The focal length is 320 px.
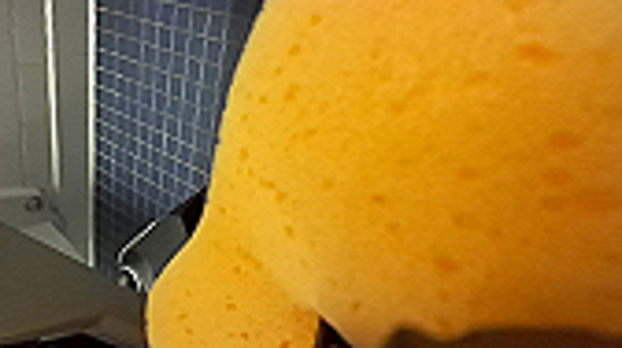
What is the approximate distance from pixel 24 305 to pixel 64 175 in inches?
37.91

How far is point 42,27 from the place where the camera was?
31.27 inches

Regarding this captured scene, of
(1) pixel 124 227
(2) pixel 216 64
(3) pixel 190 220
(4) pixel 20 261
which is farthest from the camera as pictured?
(1) pixel 124 227

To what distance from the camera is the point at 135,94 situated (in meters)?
0.839

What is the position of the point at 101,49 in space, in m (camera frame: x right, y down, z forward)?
(-0.539, -0.342, 0.865)

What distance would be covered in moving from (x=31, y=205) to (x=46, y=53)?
1.365 ft

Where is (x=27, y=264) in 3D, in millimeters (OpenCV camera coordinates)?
(-165, 53, 193)

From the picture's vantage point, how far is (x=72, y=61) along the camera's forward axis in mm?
867

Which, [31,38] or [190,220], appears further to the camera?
[31,38]

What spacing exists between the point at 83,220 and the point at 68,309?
105.0 cm

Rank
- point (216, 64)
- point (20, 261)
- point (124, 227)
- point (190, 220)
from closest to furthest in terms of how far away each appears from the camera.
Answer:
point (20, 261) → point (190, 220) → point (216, 64) → point (124, 227)

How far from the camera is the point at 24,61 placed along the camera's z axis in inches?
31.18

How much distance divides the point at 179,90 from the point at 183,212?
0.406 m

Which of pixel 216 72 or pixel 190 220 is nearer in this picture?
pixel 190 220

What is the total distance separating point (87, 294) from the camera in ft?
0.701

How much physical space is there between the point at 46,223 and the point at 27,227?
0.046m

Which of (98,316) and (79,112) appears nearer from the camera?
(98,316)

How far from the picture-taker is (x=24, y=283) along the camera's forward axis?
18.9 centimetres

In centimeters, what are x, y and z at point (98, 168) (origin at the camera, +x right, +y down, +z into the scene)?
(-64.0, -2.7, 101.0)

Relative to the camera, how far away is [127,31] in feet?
2.622

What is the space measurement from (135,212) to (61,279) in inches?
32.90

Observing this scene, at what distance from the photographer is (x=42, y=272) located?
198 millimetres

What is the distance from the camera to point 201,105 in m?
0.735
